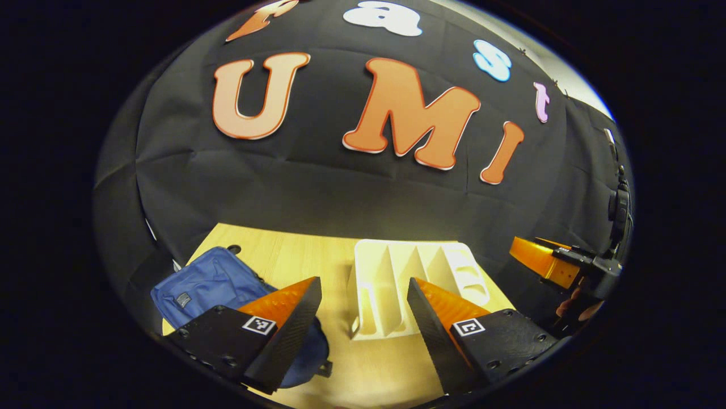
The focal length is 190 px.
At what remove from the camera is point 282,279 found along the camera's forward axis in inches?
18.22

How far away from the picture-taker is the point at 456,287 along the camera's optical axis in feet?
1.226

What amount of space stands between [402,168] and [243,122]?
1.598 feet

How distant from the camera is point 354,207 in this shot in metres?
0.601

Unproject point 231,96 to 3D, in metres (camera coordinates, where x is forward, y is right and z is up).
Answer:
(0.300, -0.356, 0.341)

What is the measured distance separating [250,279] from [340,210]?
1.226 feet

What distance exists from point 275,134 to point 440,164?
1.611 feet

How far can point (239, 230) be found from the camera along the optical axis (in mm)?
596

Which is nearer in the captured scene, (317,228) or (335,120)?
(335,120)

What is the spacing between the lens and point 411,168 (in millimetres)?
515

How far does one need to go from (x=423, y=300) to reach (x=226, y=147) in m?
0.609

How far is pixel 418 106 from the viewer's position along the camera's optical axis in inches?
15.03

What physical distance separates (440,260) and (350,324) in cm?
31.5

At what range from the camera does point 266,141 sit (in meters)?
0.419

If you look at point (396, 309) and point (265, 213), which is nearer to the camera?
point (396, 309)

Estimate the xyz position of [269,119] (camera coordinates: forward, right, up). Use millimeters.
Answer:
(375, -243, 261)

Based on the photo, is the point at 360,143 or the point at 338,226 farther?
the point at 338,226

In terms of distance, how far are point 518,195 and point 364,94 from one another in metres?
0.876

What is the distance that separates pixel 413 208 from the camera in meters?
0.627

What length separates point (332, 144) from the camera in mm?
445

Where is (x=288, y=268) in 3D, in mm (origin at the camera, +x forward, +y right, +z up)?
(505, -232, -218)

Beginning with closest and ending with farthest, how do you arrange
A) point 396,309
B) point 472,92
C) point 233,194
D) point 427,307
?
point 427,307, point 396,309, point 472,92, point 233,194

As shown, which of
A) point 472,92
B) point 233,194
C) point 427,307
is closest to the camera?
point 427,307
